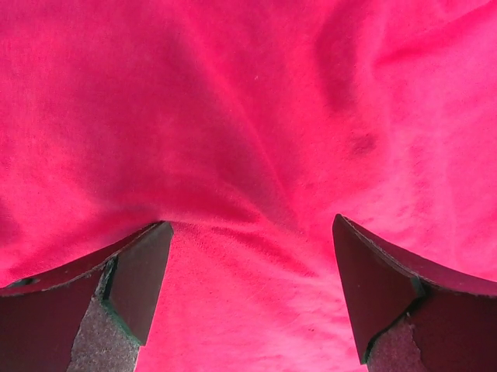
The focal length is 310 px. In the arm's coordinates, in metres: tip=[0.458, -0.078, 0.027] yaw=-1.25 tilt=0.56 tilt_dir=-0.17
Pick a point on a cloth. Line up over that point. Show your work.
Cloth: at (241, 122)
Going straight down, the gripper lands at: (248, 223)
Gap right in the image: about -0.003 m
Gap up in the image: about 0.049 m
Image right, in the arm's axes = (cos(yaw), sin(yaw)) = (cos(-1.25), sin(-1.25)) = (0.315, -0.949)
Image up, in the arm's axes = (-sin(yaw), cos(yaw)) = (0.949, 0.315)
Move = gap right * image right + gap up * image up = -0.003 * (0.315, -0.949) + 0.049 * (0.949, 0.315) = (0.046, 0.018) m
Target = tip + move = (0.458, -0.078) + (0.046, 0.018) = (0.504, -0.060) m
Distance to move = sqrt(0.046^2 + 0.018^2) = 0.049 m
Already lined up (within 0.02 m)? 0.049 >= 0.02, so no
